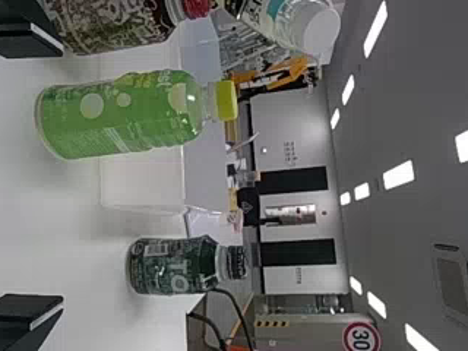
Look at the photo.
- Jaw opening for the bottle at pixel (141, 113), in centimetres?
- Best guess: 5.9 centimetres.
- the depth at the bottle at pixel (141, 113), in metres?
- About 0.229 metres from the camera.
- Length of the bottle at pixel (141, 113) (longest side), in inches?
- Roughly 6.0 inches.
